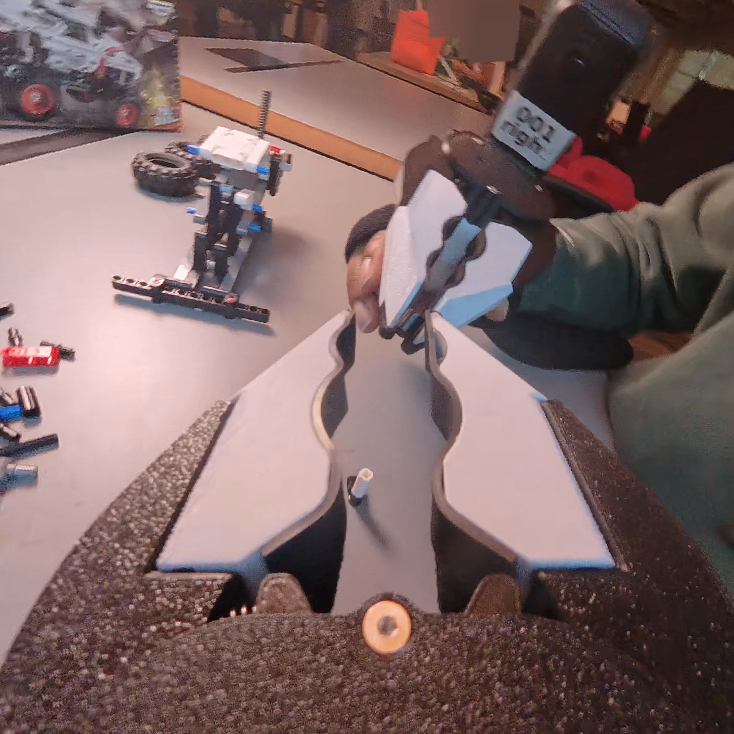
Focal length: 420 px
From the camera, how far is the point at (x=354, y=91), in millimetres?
That's 1030 millimetres.
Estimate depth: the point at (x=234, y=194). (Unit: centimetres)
33.2 centimetres, roughly.
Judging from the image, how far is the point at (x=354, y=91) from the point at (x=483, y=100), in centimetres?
Looks like 256.2 centimetres.
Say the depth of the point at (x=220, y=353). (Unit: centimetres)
About 28.4 centimetres.
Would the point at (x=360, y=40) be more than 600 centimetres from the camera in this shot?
No
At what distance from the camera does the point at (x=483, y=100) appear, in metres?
3.038 metres, roughly.
